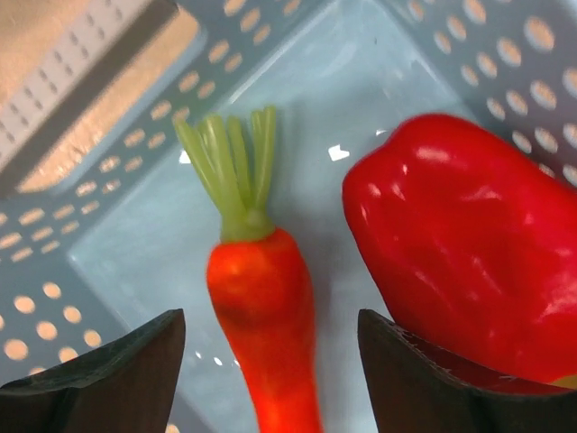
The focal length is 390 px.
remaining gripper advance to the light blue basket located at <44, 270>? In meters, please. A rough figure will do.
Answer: 0.04 m
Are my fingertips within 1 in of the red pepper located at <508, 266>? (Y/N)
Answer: N
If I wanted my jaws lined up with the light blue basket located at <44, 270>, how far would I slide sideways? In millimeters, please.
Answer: left by 108 mm
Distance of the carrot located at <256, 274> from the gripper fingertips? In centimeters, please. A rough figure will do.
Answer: 2 cm
